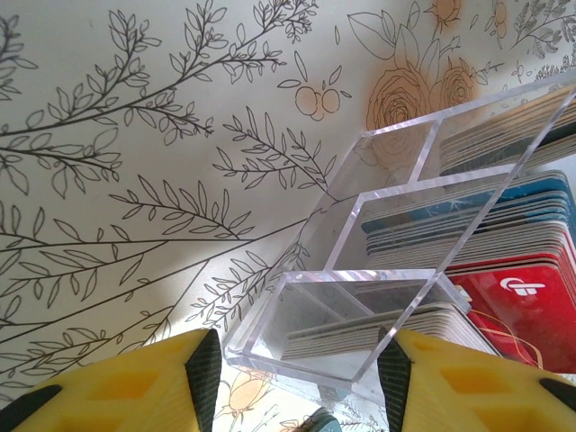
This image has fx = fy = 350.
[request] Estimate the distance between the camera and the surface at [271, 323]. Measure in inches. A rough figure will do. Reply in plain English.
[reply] About 4 inches from the camera.
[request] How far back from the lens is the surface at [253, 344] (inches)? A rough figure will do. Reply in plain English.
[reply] Roughly 4 inches from the viewpoint.
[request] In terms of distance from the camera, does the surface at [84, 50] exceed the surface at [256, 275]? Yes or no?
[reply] No
